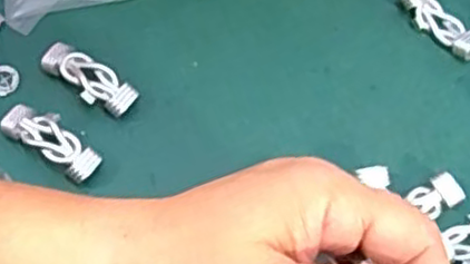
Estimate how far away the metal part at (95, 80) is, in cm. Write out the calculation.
Endpoints: (48, 48), (129, 111)
Physical size ≈ 4.5 cm
Size in the image = √((129 - 48)² + (111 - 48)²) = 103 px
Focal length ≈ 760 px
Distance from the camera = focal length × physical size / size in the image = 760 × 4.5 / 103 = 33.2 cm
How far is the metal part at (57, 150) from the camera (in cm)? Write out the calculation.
Endpoints: (8, 111), (97, 170)
Physical size ≈ 4.5 cm
Size in the image = √((97 - 8)² + (170 - 111)²) = 107 px
Distance from the camera = focal length × physical size / size in the image = 760 × 4.5 / 107 = 32.0 cm
